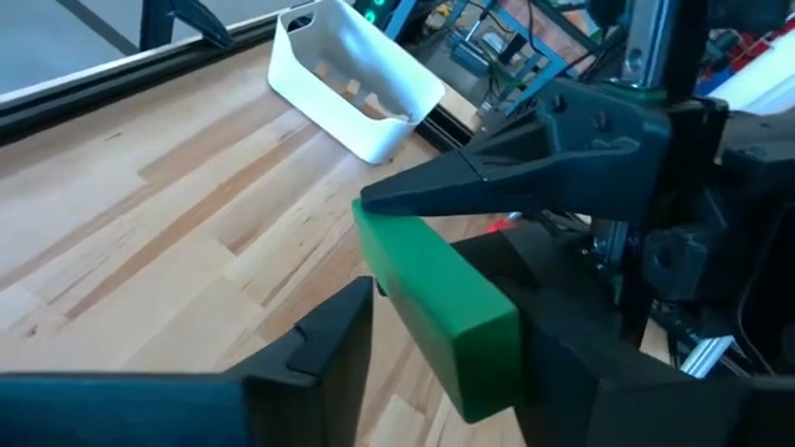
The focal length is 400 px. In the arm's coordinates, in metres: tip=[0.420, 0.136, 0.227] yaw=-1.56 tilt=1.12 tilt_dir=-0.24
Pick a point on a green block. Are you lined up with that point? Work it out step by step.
Green block: at (460, 316)
Where the gripper would land, going straight down: (437, 297)
Gap right in the picture ≈ -0.007 m, ignoring height (the point only appears right of the landing spot because of the viewpoint)
Gap up in the picture ≈ -0.017 m
Picture right, in the arm's axes = (cos(yaw), sin(yaw)) = (cos(-1.56), sin(-1.56)) = (0.011, -1.000)
Picture up, in the arm's axes = (-sin(yaw), cos(yaw)) = (1.000, 0.011)
Move = gap right × picture right + gap up × picture up = -0.007 × (0.011, -1.000) + (-0.017) × (1.000, 0.011) = (-0.017, 0.007) m
Target = tip + move = (0.420, 0.136) + (-0.017, 0.007) = (0.403, 0.143) m
Distance to move = √((-0.017)² + 0.007²) = 0.018 m
Lined up (within 0.02 m)? 0.018 < 0.02, so yes
